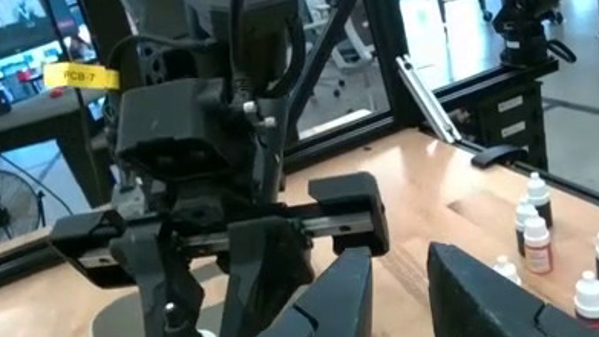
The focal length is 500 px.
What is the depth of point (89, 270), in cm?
28.8
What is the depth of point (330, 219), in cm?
25.3
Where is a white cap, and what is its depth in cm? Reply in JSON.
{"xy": [592, 302], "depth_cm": 28.0}
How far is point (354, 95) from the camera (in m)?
3.66
